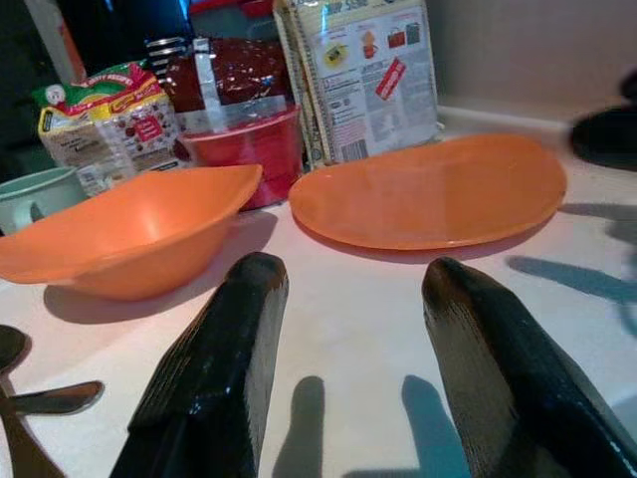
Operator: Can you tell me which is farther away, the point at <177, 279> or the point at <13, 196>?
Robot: The farther one is the point at <13, 196>.
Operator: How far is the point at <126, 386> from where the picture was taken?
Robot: Depth: 21.8 cm.
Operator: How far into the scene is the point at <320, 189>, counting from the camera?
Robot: Around 39.9 cm.
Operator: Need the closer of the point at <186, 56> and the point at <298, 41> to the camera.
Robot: The point at <298, 41> is nearer.
